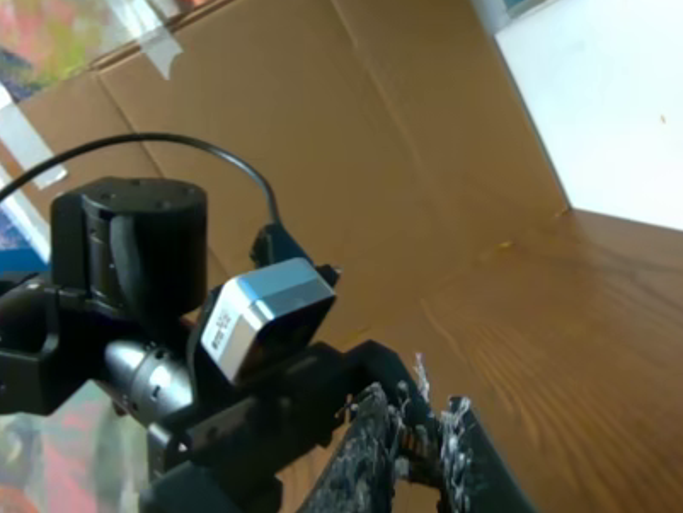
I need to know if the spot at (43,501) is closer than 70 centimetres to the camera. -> no
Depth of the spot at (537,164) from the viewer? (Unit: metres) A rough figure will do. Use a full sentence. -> The distance from the camera to the spot at (537,164) is 0.98 metres.
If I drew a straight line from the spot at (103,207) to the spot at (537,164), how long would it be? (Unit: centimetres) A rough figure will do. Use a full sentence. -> The straight-line distance between the spot at (103,207) and the spot at (537,164) is 86 centimetres.
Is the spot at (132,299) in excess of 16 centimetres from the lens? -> yes
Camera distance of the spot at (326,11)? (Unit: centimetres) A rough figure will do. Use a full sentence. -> Relative to the camera, the spot at (326,11) sits at a depth of 91 centimetres.
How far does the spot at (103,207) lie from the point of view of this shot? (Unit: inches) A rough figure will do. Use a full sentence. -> Looking through the camera, the spot at (103,207) is about 11 inches away.
